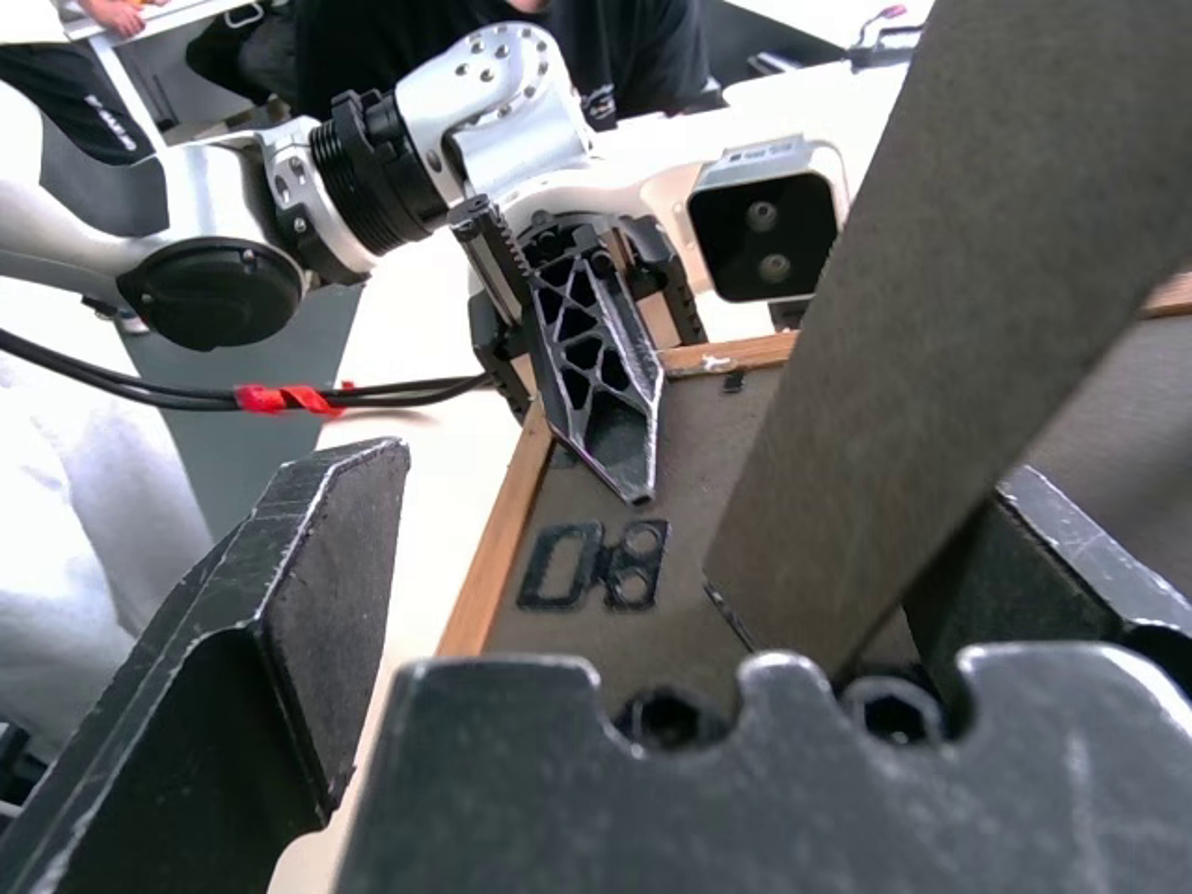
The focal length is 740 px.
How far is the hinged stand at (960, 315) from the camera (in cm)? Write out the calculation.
Actual size ≈ 2.9 cm
Endpoints: (830, 261), (1091, 370)
Size in the image = sqrt((1091 - 830)^2 + (370 - 261)^2) = 283 px
Distance from the camera = focal length * actual size / size in the image = 740 * 2.9 / 283 = 7.6 cm
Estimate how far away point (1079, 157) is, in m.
0.063
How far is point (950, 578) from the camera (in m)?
0.079
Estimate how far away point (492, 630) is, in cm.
13.2
